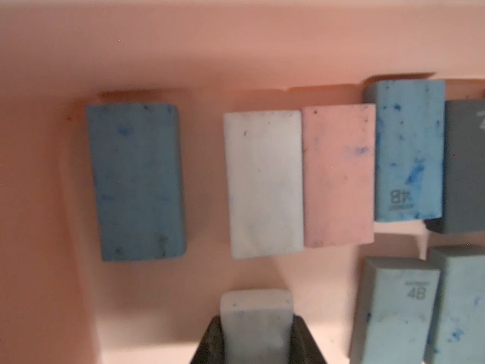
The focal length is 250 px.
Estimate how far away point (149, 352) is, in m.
0.09
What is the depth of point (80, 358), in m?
0.08
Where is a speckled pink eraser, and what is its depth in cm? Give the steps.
Position in the image: (338, 128)
Endpoints: (339, 105), (339, 245)
Span in pixels = 245 - 105 = 140 px
Actual span: about 4.4 cm
Distance = focal length * actual span / span in pixels = 250 * 4.4 / 140 = 7.9 cm
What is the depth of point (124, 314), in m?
0.09
